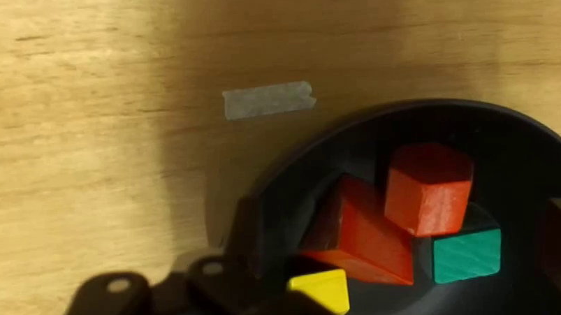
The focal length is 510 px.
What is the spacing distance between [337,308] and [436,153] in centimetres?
8.3

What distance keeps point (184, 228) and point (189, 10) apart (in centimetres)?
9.9

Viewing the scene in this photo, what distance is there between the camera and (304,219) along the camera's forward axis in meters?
0.25

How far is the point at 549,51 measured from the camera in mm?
242

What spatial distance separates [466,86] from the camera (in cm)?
24.2

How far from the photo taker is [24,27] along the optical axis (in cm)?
21.2

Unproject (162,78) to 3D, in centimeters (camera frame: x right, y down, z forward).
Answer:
(-5.0, -3.4, 22.4)

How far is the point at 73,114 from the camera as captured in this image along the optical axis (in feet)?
0.73

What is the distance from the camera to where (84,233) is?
24.0 centimetres

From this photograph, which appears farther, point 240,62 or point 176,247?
point 176,247

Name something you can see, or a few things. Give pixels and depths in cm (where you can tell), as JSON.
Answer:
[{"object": "red wedge-like block", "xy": [369, 237], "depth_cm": 22.1}, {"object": "green block", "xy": [466, 255], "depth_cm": 22.6}, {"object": "yellow block", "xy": [324, 290]}]

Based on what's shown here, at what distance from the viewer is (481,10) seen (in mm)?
232

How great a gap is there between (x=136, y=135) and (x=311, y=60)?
0.275 ft

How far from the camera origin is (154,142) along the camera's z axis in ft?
0.76

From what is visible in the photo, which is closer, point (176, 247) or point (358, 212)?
point (358, 212)

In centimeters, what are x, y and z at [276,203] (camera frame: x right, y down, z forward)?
(-0.2, 2.1, 23.3)

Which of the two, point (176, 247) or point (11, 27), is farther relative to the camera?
point (176, 247)

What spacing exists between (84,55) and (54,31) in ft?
0.05
